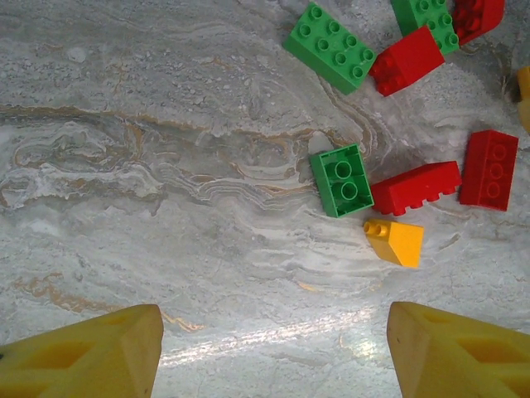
A bar sliding in from the right side of the image would reach which one last, the small green lego located at x=415, y=14 or the green brick located at x=319, y=41?
Answer: the green brick
Would pushing the green brick located at x=319, y=41 to the right, as seen from the camera, move it toward the small green lego located at x=415, y=14?
Answer: yes
